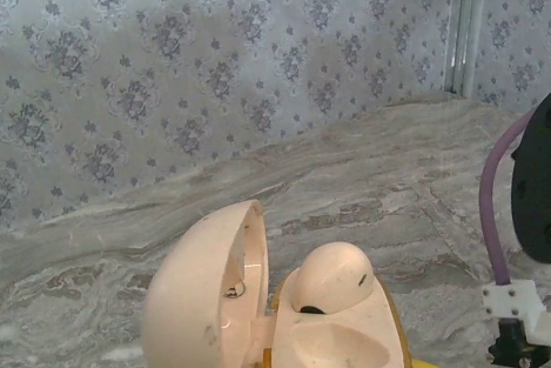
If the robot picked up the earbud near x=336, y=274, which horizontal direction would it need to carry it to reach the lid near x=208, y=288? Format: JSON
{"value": "left"}
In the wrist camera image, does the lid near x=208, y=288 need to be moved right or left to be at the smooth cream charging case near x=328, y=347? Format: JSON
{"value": "right"}
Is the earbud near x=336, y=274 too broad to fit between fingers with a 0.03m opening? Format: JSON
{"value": false}
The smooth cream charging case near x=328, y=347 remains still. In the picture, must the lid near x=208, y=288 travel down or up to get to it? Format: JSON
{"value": "down"}
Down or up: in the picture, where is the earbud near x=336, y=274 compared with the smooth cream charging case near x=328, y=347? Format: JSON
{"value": "up"}
